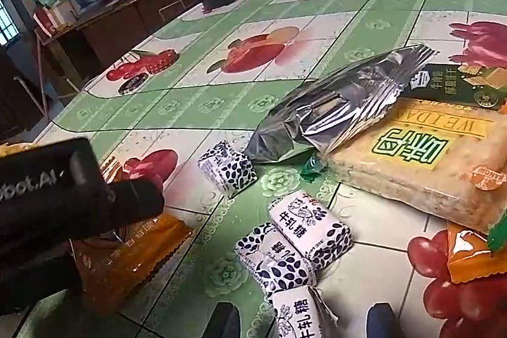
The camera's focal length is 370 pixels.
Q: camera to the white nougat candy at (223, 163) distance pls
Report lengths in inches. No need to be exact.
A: 7
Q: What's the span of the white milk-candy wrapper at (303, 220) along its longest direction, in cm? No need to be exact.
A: 4
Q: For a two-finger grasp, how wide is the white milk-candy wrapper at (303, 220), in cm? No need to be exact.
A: 2
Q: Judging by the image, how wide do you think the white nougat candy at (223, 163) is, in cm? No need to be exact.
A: 2
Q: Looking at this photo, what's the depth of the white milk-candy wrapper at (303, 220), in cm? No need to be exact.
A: 15
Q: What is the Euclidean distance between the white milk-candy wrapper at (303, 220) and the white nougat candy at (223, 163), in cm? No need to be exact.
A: 6
